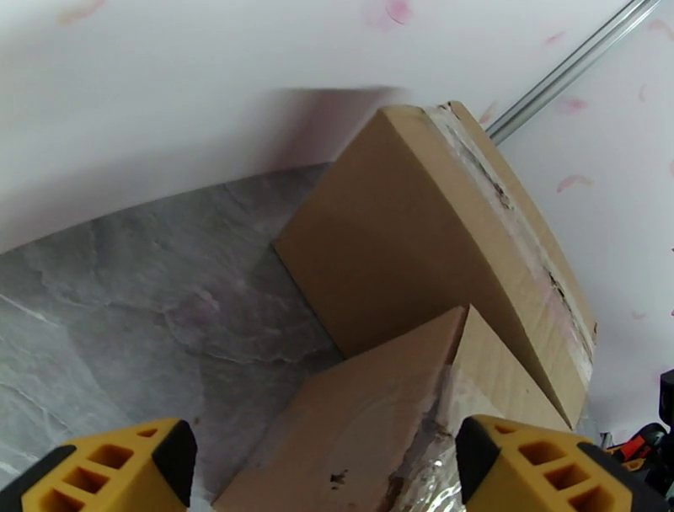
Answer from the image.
(1) Do you think pixel column 608, row 333 or pixel column 386, row 90 is closer to the camera? Use a full sentence.
Solution: Looking at pixel column 608, row 333 and pixel column 386, row 90, the camera sits closer to pixel column 386, row 90.
(2) What's the as-the-crow-flies distance from pixel column 386, row 90 to pixel column 608, row 333? (Unit: inches) Use a full sentence.
Solution: Pixel column 608, row 333 lies at a distance from pixel column 386, row 90 of about 25.4 inches.
(3) Is pixel column 415, row 38 farther from the camera than pixel column 578, row 253, or is it the other way around? Use a full sentence.
Solution: When pixel column 415, row 38 and pixel column 578, row 253 are compared by camera distance, the farther is pixel column 578, row 253.
